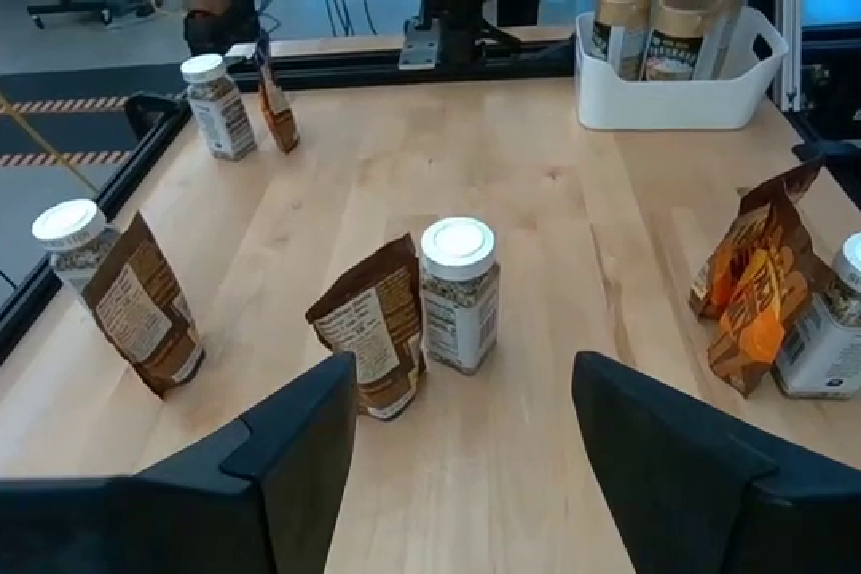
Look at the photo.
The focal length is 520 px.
The brown sachet @ x=365, y=313 sits on which side of the fingers, left or right?
Answer: Left
fingertips to the white-lidded jar @ x=461, y=270 under 30 cm?
Answer: Yes
Robot self-check: advance 10 cm in gripper direction; still short of the brown sachet @ x=365, y=313?
Answer: Yes
